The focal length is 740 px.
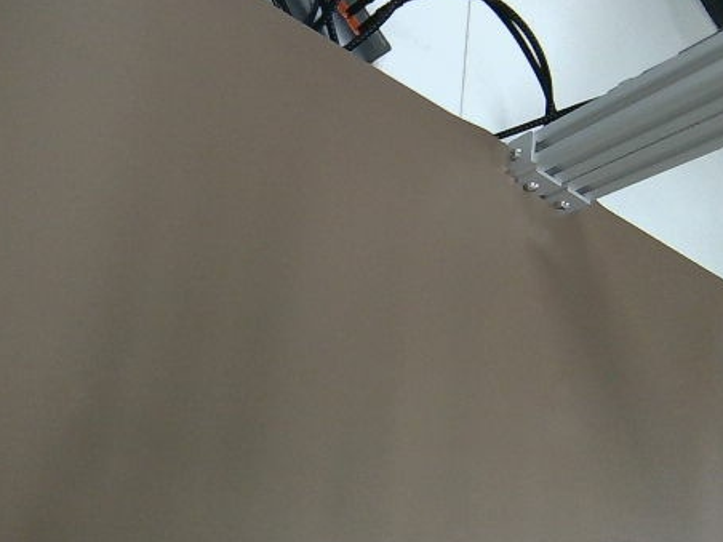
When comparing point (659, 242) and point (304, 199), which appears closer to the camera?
point (304, 199)

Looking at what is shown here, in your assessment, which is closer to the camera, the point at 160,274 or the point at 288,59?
the point at 160,274

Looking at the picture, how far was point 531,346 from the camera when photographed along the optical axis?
19.34 inches

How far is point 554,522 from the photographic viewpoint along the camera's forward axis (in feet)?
1.511

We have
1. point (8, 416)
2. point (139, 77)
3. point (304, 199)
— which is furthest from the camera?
point (304, 199)

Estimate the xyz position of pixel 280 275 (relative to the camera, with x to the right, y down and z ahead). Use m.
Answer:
(-0.042, 0.002, 0.383)

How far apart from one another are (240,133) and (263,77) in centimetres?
4.0

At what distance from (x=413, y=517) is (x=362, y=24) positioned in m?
0.322

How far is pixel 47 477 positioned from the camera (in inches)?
10.96

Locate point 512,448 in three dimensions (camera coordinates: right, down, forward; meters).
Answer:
(0.091, 0.108, 0.454)

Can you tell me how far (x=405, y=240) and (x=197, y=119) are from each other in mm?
146

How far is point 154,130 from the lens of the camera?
358mm

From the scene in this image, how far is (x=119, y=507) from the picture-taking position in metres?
0.293

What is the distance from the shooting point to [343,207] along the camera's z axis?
425 mm

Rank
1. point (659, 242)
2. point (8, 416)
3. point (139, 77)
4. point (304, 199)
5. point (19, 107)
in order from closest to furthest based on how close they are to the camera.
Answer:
1. point (8, 416)
2. point (19, 107)
3. point (139, 77)
4. point (304, 199)
5. point (659, 242)

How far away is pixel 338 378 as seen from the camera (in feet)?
1.273

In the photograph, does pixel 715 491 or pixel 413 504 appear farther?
pixel 715 491

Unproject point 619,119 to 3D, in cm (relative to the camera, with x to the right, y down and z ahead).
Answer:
(16.2, -9.6, 48.3)

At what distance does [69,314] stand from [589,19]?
2.057 ft

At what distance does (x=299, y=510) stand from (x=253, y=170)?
17.3cm

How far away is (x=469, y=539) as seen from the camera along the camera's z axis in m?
0.412

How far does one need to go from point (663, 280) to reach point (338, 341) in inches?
13.29

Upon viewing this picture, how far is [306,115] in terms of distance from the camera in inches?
16.67
